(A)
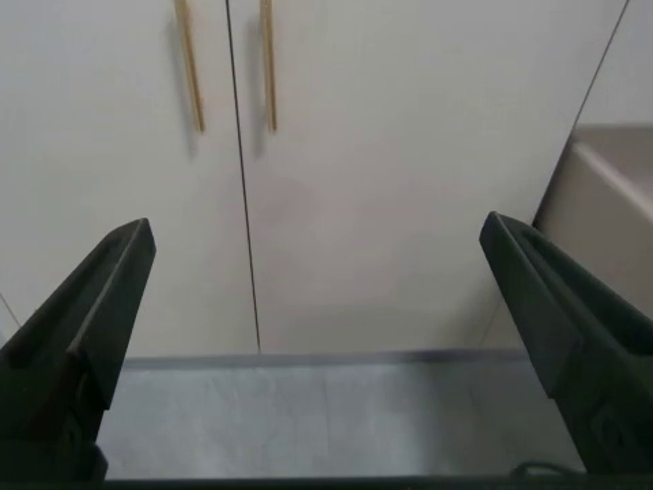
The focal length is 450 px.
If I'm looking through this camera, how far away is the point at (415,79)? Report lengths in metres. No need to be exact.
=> 0.48 meters.
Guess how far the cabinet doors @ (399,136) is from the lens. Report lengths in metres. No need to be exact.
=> 0.53 meters.
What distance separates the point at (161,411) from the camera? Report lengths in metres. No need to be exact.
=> 0.81 meters.
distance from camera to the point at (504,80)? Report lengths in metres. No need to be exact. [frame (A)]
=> 0.50 meters.
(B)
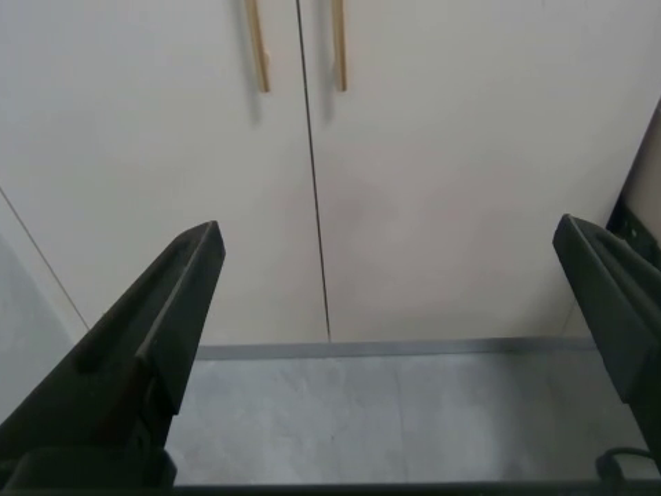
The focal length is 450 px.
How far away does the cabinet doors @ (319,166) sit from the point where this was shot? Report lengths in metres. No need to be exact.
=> 0.54 meters.
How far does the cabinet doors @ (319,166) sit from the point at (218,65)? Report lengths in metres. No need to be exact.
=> 0.15 meters.
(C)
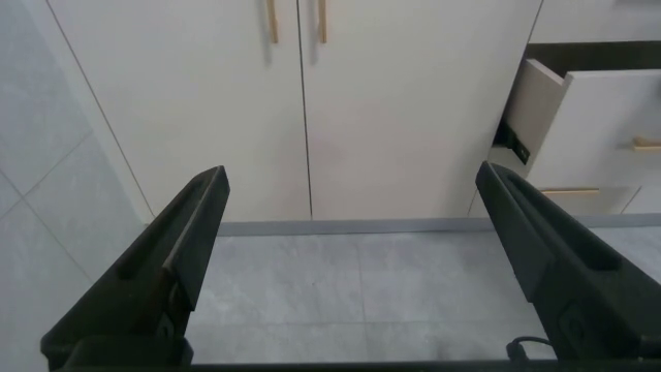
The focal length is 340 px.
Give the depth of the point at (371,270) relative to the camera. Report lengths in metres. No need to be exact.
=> 0.88 meters.
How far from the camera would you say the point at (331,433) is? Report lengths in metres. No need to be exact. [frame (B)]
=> 0.76 meters.
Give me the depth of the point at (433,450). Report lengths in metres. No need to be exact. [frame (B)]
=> 0.72 meters.
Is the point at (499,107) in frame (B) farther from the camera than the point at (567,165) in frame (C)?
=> No.
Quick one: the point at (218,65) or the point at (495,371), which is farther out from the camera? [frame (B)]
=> The point at (495,371).
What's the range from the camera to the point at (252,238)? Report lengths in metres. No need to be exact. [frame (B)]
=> 0.61 meters.
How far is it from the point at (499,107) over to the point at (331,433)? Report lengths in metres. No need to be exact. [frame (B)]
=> 0.58 meters.
